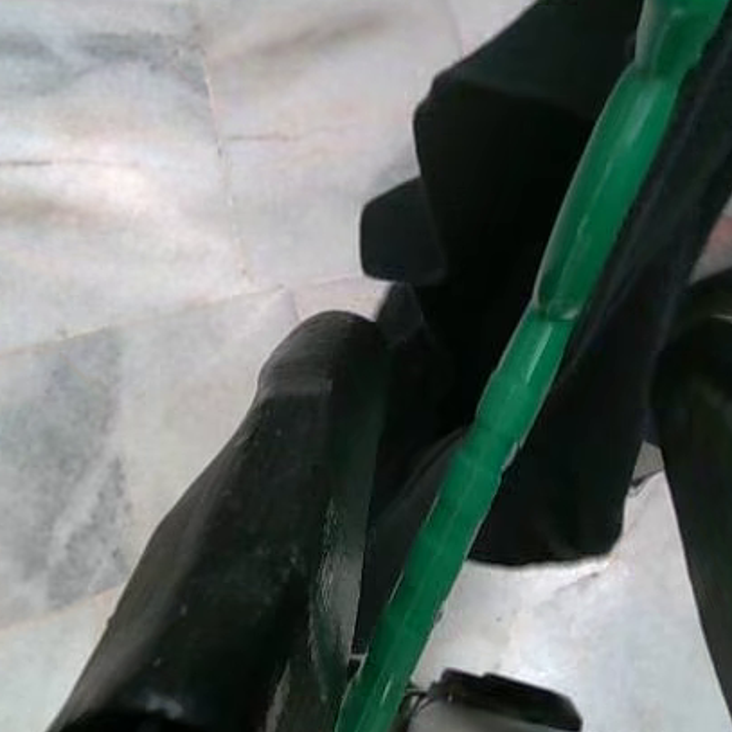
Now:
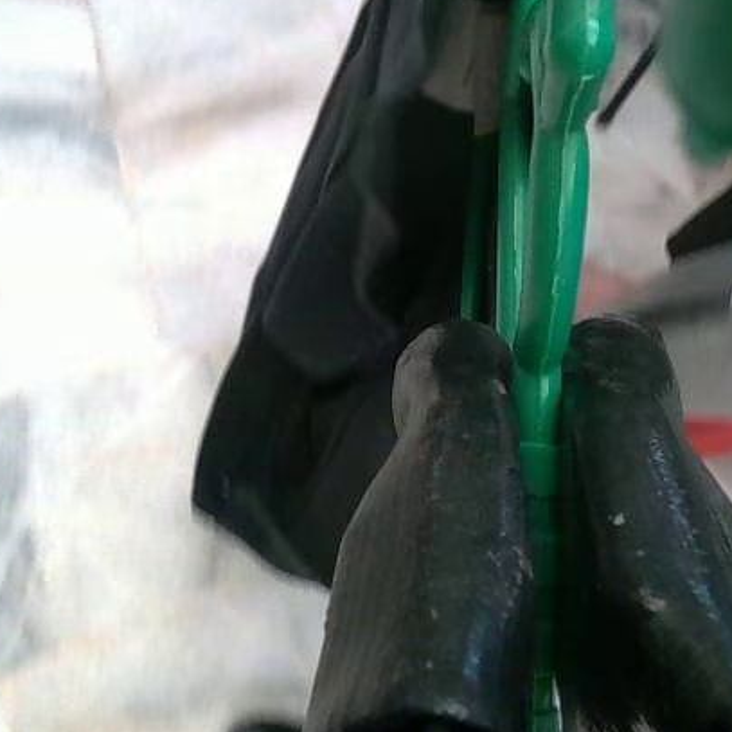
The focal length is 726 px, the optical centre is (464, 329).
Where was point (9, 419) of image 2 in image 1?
[103, 348]
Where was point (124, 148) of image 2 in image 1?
[213, 79]
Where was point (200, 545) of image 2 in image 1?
hidden
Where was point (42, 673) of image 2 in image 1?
hidden
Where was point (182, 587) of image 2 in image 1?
hidden
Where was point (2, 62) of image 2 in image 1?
out of view
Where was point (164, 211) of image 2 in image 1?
[252, 144]
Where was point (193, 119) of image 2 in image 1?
[282, 49]
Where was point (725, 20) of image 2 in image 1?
moved
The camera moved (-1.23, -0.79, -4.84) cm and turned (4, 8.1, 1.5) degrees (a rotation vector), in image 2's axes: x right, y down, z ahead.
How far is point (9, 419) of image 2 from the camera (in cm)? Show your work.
In image 1: (103, 348)
Lens distortion: small
Corrected for the turn = (103, 348) rotated by (-4, -8.1, -1.5) degrees = (-37, 415)
Shift in x = -37 - 9 = -46 px
Pixels from centre = -37 - 464 = -501 px
Depth = (focal length * move right - pixels from centre * move ahead) / shift = (726 * (-1.23) - (-501) * (-4.84)) / (-46) = (-892.98 - 2424.84) / (-46) = -3317.82 / (-46) = 72.1 cm
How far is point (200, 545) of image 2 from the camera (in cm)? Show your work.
In image 1: hidden, so can't triangulate
Depth: about 73.7 cm
